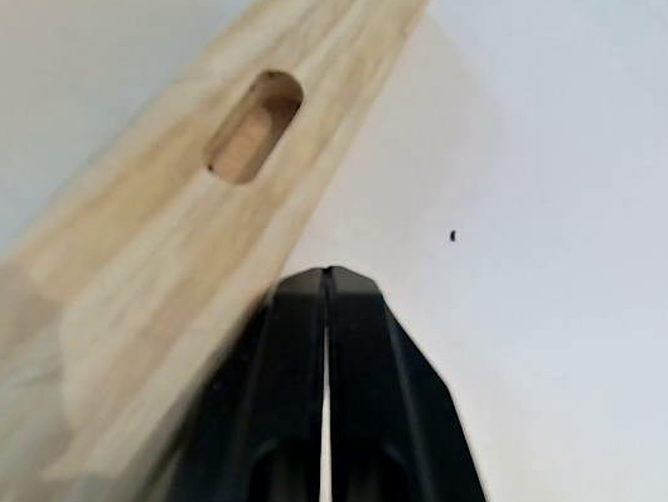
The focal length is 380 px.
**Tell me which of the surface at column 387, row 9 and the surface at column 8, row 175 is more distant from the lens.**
the surface at column 387, row 9

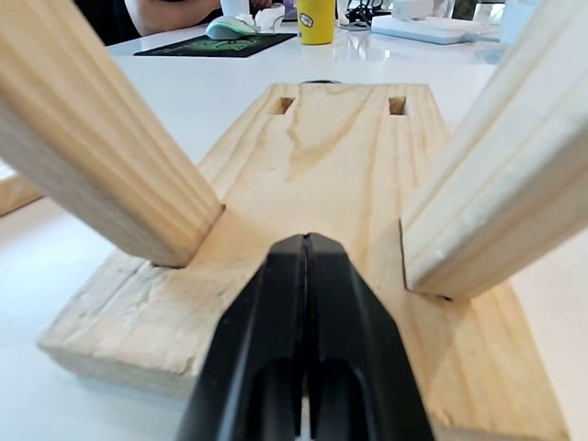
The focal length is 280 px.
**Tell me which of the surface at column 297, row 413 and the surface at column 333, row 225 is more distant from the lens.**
the surface at column 333, row 225

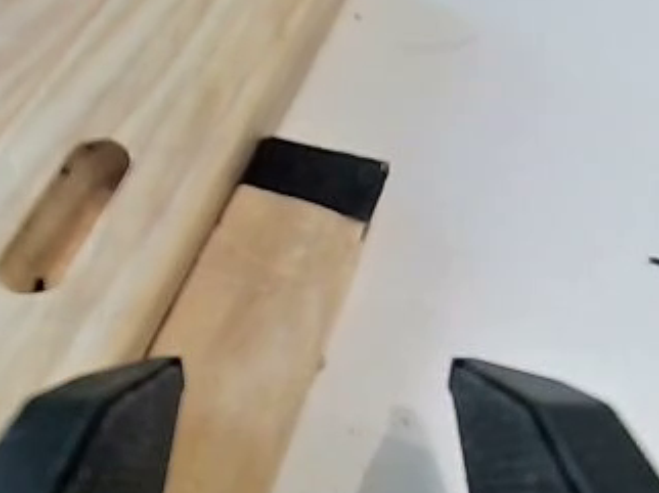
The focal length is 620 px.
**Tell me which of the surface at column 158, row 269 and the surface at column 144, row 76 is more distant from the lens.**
the surface at column 144, row 76

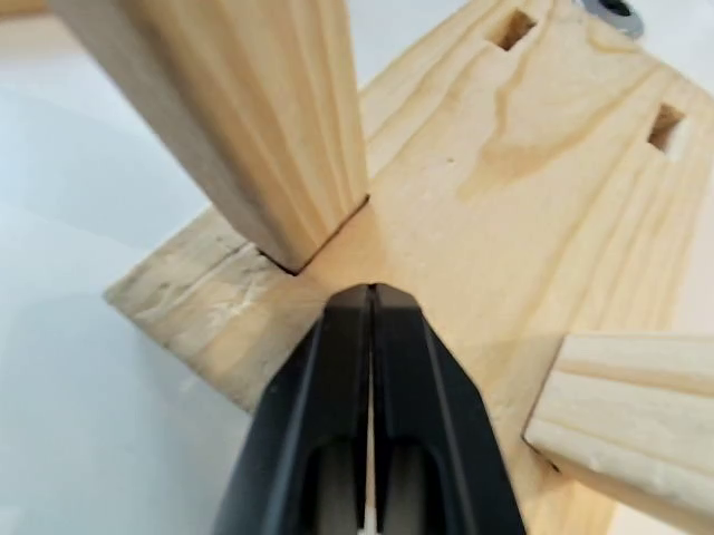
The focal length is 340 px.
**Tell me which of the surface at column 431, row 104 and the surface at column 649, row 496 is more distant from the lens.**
the surface at column 431, row 104

